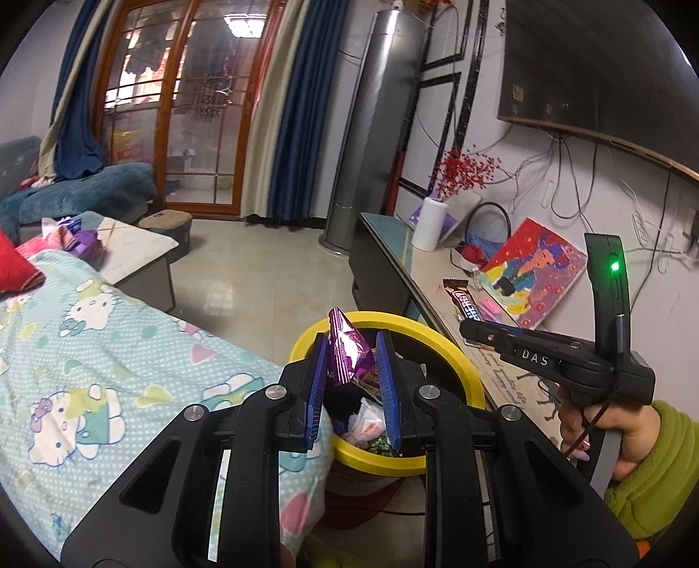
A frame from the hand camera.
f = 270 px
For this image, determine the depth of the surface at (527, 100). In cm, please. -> It's roughly 61 cm from the lens.
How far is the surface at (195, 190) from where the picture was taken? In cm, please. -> 200 cm, roughly.
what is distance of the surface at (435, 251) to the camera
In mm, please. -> 1012 mm from the camera.
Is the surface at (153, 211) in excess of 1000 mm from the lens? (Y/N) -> Y
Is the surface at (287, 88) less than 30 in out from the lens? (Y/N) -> N
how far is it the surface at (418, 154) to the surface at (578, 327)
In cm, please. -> That's roughly 138 cm.
